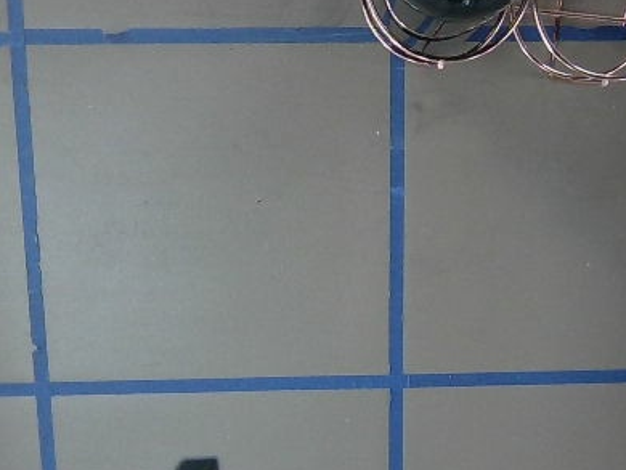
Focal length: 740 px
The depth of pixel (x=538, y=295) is 51 cm.
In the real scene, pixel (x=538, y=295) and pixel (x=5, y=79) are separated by 38 cm, point to point.
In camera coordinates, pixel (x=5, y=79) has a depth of 50 cm.
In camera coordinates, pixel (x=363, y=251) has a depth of 51 cm.
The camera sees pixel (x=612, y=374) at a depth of 52 cm.
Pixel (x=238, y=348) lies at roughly 53 cm from the camera.
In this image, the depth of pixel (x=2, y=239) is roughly 52 cm.
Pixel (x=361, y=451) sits 54 cm from the camera.
